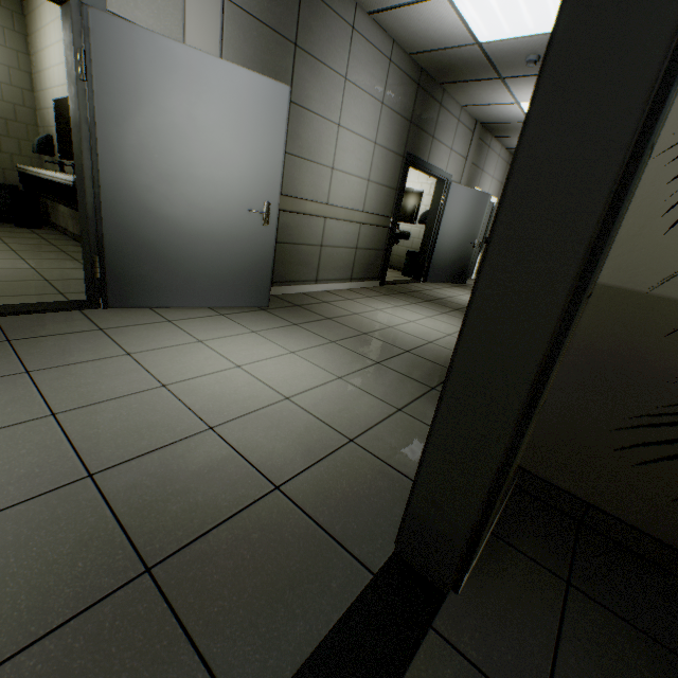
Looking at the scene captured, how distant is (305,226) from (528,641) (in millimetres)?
4208

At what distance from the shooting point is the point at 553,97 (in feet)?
2.30

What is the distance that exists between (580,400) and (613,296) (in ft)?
1.47

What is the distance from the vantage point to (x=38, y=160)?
5871mm

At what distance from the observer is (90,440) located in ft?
4.81

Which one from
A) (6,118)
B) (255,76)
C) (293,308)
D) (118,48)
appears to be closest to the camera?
(118,48)

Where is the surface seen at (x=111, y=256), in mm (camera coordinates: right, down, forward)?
(-1828, -660, 2727)

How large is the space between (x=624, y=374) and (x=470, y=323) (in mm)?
912

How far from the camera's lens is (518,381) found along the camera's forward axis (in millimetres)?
833

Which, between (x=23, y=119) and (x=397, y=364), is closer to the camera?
(x=397, y=364)

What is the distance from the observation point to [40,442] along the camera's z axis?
55.4 inches

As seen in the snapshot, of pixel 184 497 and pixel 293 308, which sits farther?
pixel 293 308

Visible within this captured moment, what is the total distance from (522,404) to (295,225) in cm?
386

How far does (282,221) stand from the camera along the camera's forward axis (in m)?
4.05

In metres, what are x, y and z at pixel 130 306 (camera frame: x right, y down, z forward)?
(-1.80, -0.28, 2.93)

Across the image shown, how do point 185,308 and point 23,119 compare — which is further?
point 23,119

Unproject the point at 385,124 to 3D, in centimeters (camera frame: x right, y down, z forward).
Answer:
(66, -306, 484)

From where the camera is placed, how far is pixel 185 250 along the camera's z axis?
3.01 meters

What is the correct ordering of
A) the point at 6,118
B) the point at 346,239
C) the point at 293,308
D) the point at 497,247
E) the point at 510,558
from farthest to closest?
the point at 6,118, the point at 346,239, the point at 293,308, the point at 510,558, the point at 497,247

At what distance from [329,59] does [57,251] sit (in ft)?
13.8

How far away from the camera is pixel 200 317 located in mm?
3107

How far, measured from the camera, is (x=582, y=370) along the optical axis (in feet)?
4.64

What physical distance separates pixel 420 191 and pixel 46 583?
28.2 feet
